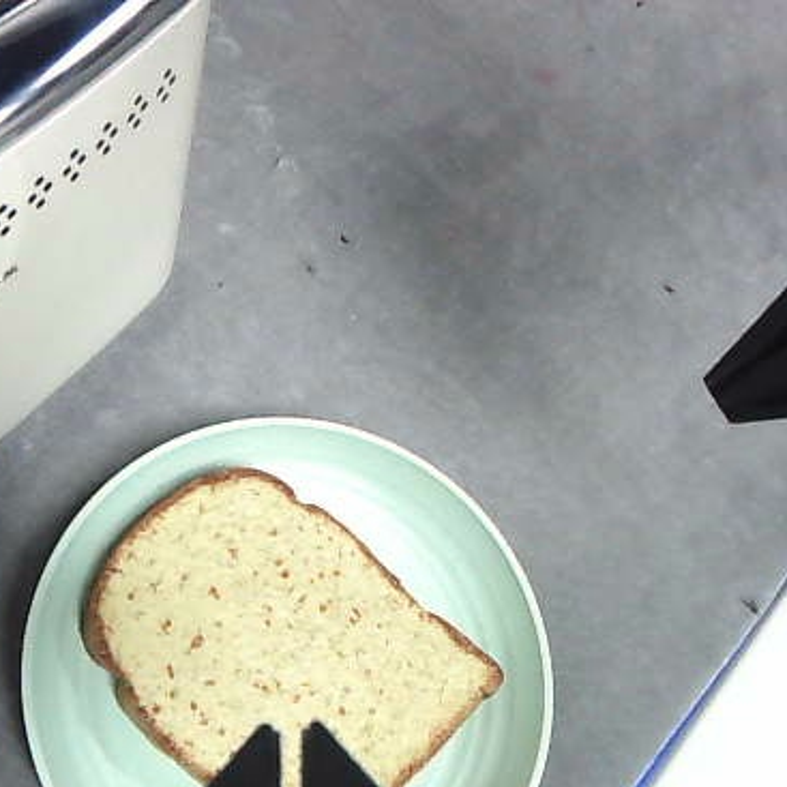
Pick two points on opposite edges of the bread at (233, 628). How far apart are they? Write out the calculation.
Real span ≈ 13.3 cm
Edges: (129, 530), (400, 786)
Apparent span = sqrt((400 - 129)^2 + (786 - 530)^2) = 373 px
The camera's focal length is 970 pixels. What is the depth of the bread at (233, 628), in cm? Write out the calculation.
Distance from the camera = focal length * real span / apparent span = 970 * 13.3 / 373 = 34.6 cm
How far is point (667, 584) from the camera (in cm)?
43.7
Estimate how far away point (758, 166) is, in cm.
53.6
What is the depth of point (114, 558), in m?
0.347
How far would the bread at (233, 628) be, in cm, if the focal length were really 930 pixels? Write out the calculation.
Distance from the camera = focal length * real span / apparent span = 930 * 13.3 / 373 = 33.2 cm
